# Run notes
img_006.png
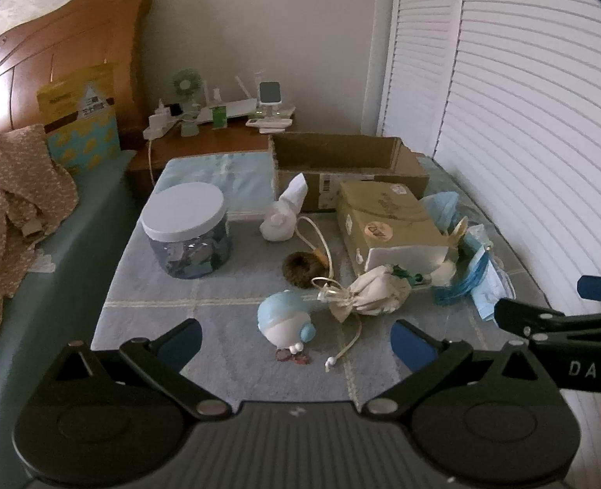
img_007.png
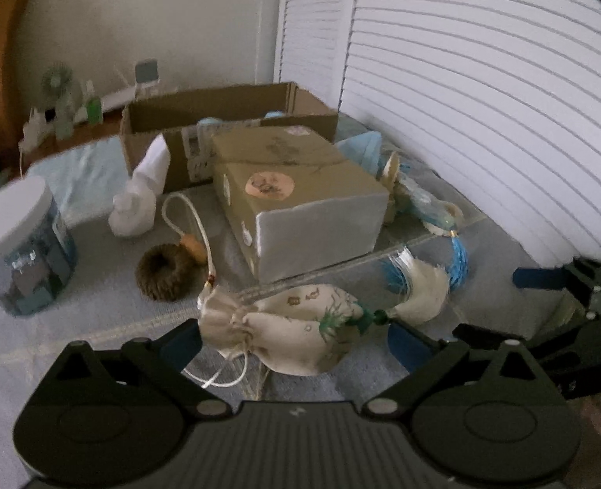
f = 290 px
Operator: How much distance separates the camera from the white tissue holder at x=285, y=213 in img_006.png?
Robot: It's about 13.6in away.
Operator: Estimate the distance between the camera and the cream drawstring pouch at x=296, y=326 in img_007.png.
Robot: The depth is 5.0in.
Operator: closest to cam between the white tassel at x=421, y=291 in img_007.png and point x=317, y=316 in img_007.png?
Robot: Point x=317, y=316 in img_007.png is closer.
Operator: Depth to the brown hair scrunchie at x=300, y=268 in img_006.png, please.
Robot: Somewhere near 12.7in.
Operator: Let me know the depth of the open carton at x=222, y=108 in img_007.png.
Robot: It's 13.9in away.
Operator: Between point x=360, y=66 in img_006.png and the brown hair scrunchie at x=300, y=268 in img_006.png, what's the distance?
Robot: They're about 36.8in apart.
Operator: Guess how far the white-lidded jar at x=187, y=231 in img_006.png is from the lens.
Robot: Approximately 10.8in.
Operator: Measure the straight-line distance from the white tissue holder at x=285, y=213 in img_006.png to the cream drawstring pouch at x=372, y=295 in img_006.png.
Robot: 6.0in or so.
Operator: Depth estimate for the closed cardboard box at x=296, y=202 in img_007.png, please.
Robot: It's about 6.5in away.
